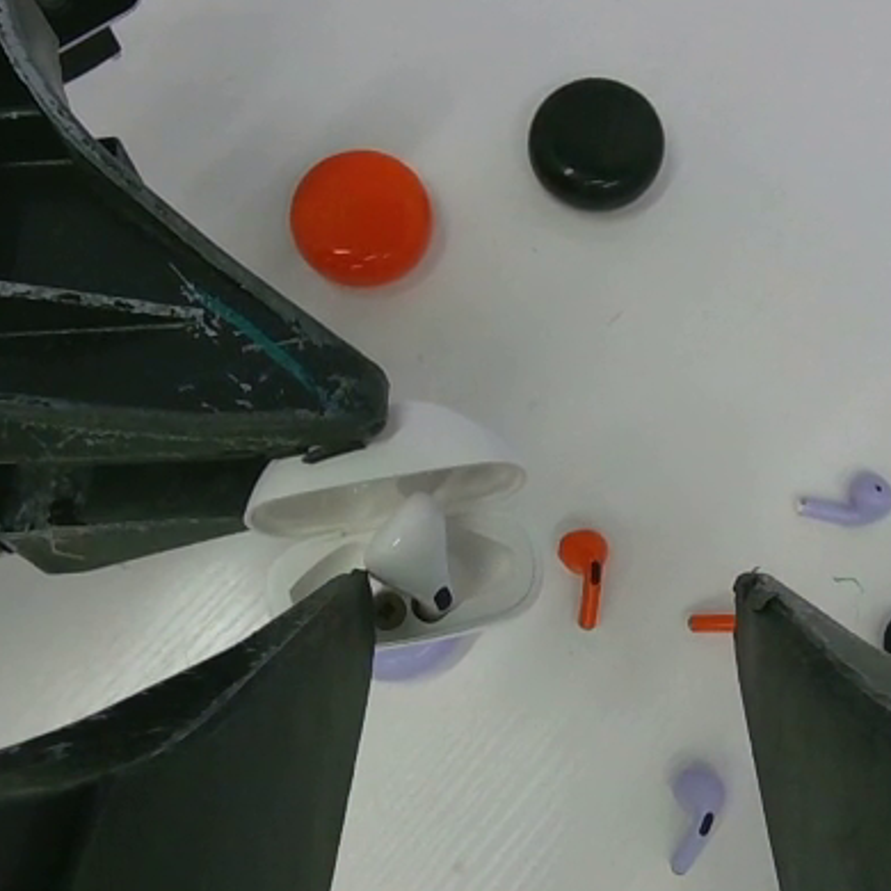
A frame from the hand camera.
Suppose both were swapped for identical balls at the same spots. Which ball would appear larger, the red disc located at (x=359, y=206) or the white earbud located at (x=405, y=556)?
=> The white earbud.
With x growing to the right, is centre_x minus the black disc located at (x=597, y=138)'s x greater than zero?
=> No.
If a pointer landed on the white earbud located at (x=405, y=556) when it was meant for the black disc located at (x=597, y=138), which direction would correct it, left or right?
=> Right.
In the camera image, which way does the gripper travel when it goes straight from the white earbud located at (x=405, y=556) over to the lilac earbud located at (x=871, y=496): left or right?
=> Right.
